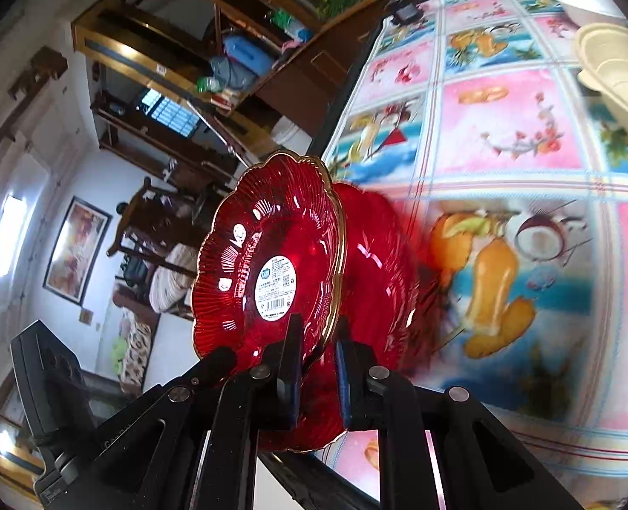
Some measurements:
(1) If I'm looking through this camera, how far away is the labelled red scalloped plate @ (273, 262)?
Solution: 0.179 metres
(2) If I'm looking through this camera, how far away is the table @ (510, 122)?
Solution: 0.143 metres
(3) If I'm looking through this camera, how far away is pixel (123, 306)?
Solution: 3.391 metres
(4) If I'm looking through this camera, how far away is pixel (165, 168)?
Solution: 3.842 metres
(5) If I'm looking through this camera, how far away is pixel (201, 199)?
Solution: 0.991 metres
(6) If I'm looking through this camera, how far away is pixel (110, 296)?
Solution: 3.473 metres
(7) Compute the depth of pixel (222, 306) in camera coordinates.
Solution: 0.198 metres
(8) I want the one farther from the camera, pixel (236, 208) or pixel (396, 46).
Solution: pixel (396, 46)
